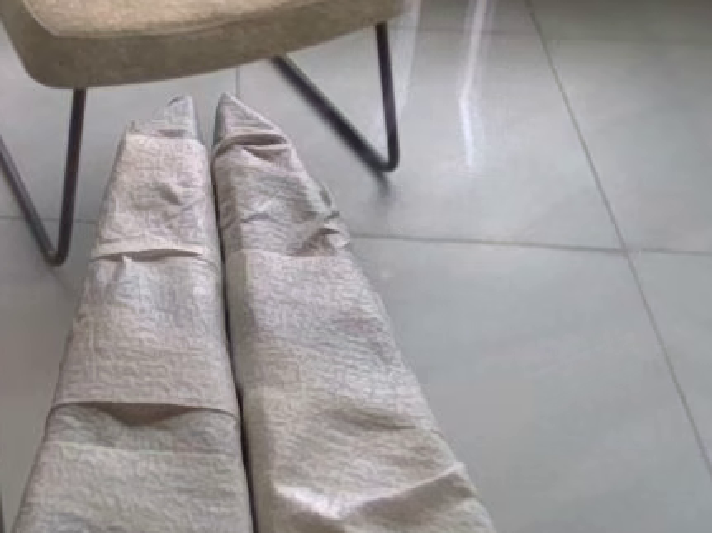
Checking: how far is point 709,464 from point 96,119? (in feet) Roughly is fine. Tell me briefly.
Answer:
Estimated: 3 feet.
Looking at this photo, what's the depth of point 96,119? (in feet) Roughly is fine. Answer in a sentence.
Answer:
The depth is 5 feet.
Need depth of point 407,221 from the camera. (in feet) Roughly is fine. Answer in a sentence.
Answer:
I'd say 5 feet.
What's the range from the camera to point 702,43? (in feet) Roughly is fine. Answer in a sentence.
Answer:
It's about 7 feet away.
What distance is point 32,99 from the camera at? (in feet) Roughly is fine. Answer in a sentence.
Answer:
Point 32,99 sits about 6 feet away.
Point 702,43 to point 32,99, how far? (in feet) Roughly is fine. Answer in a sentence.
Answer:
The distance is about 4 feet.
